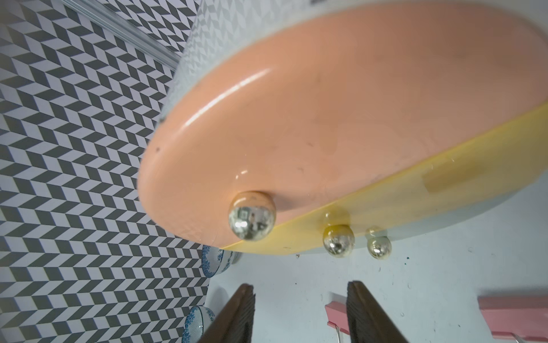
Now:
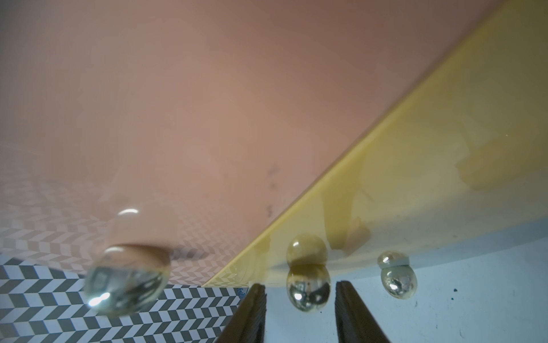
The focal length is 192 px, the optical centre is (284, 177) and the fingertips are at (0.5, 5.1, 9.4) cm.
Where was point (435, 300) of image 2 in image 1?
[393, 265]
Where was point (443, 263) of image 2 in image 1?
[406, 238]
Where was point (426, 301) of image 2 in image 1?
[388, 266]
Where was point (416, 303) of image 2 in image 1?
[380, 269]
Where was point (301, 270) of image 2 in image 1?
[336, 229]
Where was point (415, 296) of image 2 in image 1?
[385, 260]
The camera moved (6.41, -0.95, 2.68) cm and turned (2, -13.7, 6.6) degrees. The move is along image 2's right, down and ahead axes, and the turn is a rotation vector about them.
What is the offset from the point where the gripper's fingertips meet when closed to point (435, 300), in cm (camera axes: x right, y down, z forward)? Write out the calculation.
In image 1: (393, 265)
Lens distortion: small
Without the rotation = (393, 265) rotated by (-2, 13.7, -6.6) degrees = (481, 273)
Parallax in x = 481 - 435 = 46 px
Pixels from centre = 481 - 284 = 197 px
Depth = (focal length · move right - pixels from centre · move ahead) / parallax = (192 · 6.41 - 197 · 2.68) / 46 = (1230.72 - 527.96) / 46 = 702.76 / 46 = 15.3 cm
Right of the camera ≈ 12.1 cm
Down from the camera ≈ 9.1 cm
From the fingertips = (right, down, depth) - fingertips = (12.1, 9.1, 15.3) - (0.5, 5.1, 9.4) = (11.6, 4.0, 5.9) cm
Would the fingertips close on that exact spot? no
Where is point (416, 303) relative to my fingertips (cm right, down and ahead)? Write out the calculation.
In image 1: (380, 269)
Lens distortion: small
Without the rotation = (380, 269) rotated by (-2, 13.7, -6.6) degrees = (463, 278)
Parallax in x = 463 - 416 = 47 px
Pixels from centre = 463 - 284 = 179 px
Depth = (focal length · move right - pixels from centre · move ahead) / parallax = (192 · 6.41 - 179 · 2.68) / 47 = (1230.72 - 479.72) / 47 = 751 / 47 = 16.0 cm
Right of the camera ≈ 11.0 cm
Down from the camera ≈ 9.8 cm
From the fingertips = (right, down, depth) - fingertips = (11.0, 9.8, 16.0) - (0.5, 5.1, 9.4) = (10.5, 4.7, 6.6) cm
Would the fingertips close on that exact spot? no
